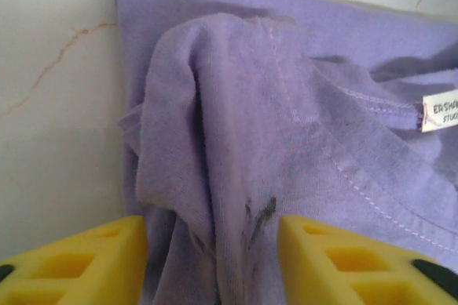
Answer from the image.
How far is the label near <440, 110> displaced sideways from the gripper fingers?
Right 12.0 centimetres.

How far are the tips of the gripper jaws from the t-shirt near <214, 164>?
Approximately 2.1 centimetres.

What vertical jog, in the gripper's own frame, puts the fingertips in line with the label near <440, 110>?
Up 0.6 centimetres.

In gripper-forward terms, how far away is the label near <440, 110> from the tips?
Approximately 7.7 centimetres.

